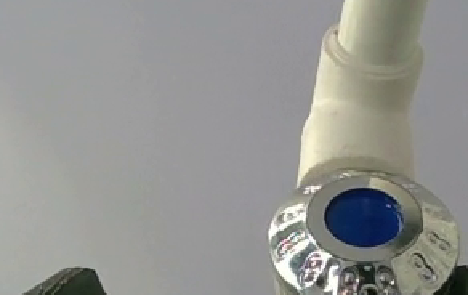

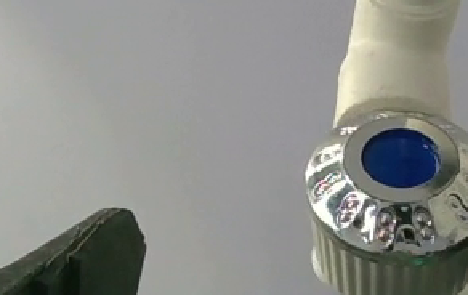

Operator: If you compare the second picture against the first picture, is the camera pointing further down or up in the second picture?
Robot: down
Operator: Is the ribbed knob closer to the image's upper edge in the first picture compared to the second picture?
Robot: no
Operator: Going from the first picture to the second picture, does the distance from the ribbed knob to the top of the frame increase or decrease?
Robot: decrease
